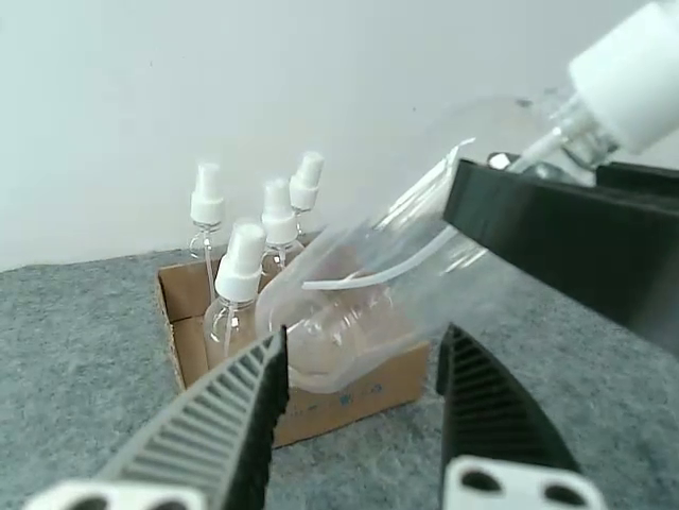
**Question:** Compute the depth of the surface at (x=397, y=106) in camera coordinates.
a: 2690 mm b: 1543 mm c: 508 mm d: 885 mm
**Answer:** c

**Question:** Compute the depth of the surface at (x=586, y=420) in camera coordinates.
a: 995 mm b: 601 mm c: 363 mm d: 219 mm
**Answer:** c

**Question:** Compute the depth of the surface at (x=270, y=199) in camera coordinates.
a: 234 mm b: 115 mm c: 479 mm
**Answer:** a

**Question:** Compute the depth of the surface at (x=65, y=309) in camera coordinates.
a: 167 mm b: 112 mm c: 248 mm d: 369 mm
**Answer:** d

**Question:** Compute the depth of the surface at (x=427, y=128) in camera coordinates.
a: 368 mm b: 779 mm c: 536 mm
**Answer:** c

**Question:** Compute the depth of the surface at (x=103, y=311) in camera coordinates.
a: 368 mm b: 115 mm c: 250 mm d: 169 mm
**Answer:** a

**Question:** Report the depth value at the surface at (x=253, y=156).
a: 491 mm b: 234 mm
**Answer:** a

